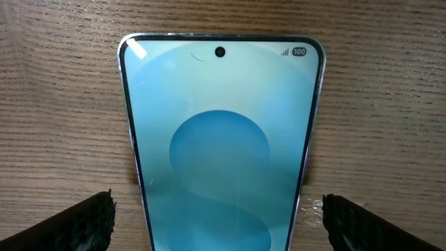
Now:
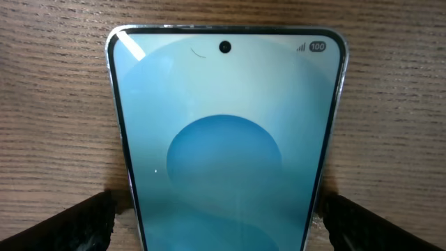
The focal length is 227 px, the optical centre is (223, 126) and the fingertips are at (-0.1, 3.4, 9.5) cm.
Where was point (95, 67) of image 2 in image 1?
[107, 68]
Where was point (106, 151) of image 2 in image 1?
[115, 143]
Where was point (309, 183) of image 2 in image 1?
[295, 172]
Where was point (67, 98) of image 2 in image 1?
[82, 95]
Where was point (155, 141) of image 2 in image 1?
[160, 133]
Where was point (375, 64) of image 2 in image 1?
[352, 66]
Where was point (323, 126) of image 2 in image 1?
[307, 120]
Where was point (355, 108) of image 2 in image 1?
[336, 105]
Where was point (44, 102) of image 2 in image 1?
[62, 99]
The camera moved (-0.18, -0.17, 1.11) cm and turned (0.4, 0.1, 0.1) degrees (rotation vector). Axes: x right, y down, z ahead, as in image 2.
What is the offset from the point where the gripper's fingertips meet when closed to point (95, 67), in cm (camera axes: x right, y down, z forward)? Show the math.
Same point in image 1: (107, 68)
Lens distortion: small
Without the rotation = (107, 68) rotated by (-0.4, -0.1, -0.1) degrees = (107, 70)
Shift in x = 107 − 95 = 12 px
Pixels from centre = 107 − 223 = -116 px
Depth = (focal length × move right − pixels from centre × move ahead) / shift = (227 × (-0.18) − (-116) × 1.11) / 12 = (-40.86 − (-128.76)) / 12 = 87.9 / 12 = 7.3 cm
Right of the camera = (x − centre x) × depth / focal length = (95 − 223) × 7.3 / 227 = -4.1 cm
Down from the camera = (y − centre y) × depth / focal length = (67 − 126) × 7.3 / 227 = -1.9 cm
Offset = (right, down, depth) − fingertips = (-4.1, -1.9, 7.3) − (-0.1, 3.4, 9.5) = (-4.0, -5.3, -2.2) cm
Between the fingers? no
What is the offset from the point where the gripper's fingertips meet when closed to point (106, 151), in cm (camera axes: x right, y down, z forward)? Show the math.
Same point in image 1: (115, 143)
Lens distortion: small
Without the rotation = (115, 143) rotated by (-0.4, -0.1, -0.1) degrees = (114, 145)
Shift in x = 114 − 106 = 8 px, too small to triangulate
Estimated depth ≈ 8.9 cm
Right of the camera = (x − centre x) × depth / focal length = (106 − 223) × 8.9 / 227 = -4.6 cm
Down from the camera = (y − centre y) × depth / focal length = (151 − 126) × 8.9 / 227 = 1.0 cm
Offset = (right, down, depth) − fingertips = (-4.6, 1.0, 8.9) − (-0.1, 3.4, 9.5) = (-4.5, -2.4, -0.6) cm
Between the fingers? no
